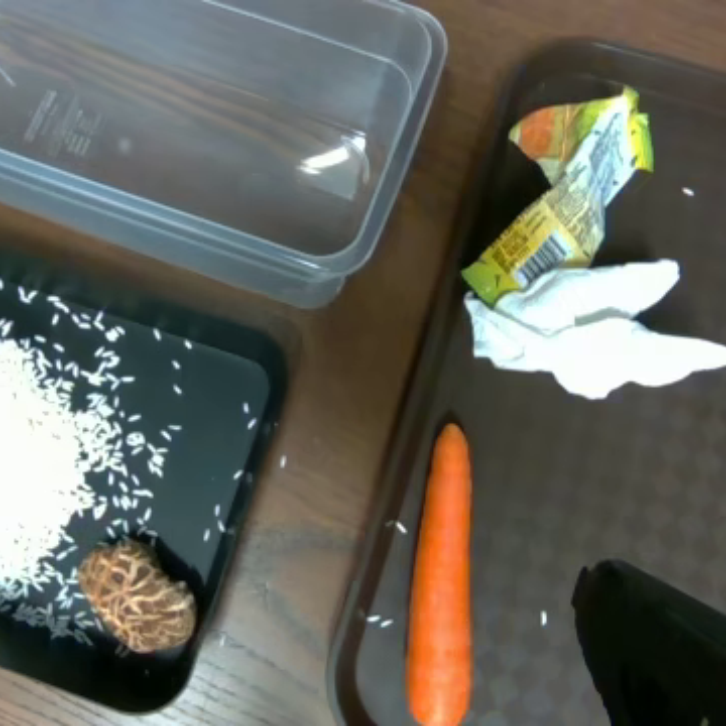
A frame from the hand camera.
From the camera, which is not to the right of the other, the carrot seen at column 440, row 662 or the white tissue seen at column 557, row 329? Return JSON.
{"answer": "the carrot"}
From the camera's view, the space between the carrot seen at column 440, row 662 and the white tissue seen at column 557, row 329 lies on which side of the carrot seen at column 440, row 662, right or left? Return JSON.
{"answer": "right"}
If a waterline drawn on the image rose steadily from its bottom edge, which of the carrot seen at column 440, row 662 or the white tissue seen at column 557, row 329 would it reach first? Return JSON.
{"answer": "the carrot"}
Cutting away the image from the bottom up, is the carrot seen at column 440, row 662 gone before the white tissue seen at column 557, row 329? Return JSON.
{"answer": "yes"}
